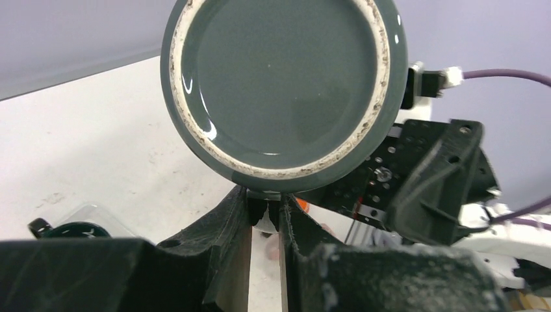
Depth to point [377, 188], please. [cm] The depth is 25.6cm.
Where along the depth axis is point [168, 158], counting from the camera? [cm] 60.3cm or so.
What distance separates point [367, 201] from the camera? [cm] 25.8cm.
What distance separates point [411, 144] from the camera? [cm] 24.4cm, roughly.
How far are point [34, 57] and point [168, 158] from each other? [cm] Approximately 30.2cm.
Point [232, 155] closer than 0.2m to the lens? yes
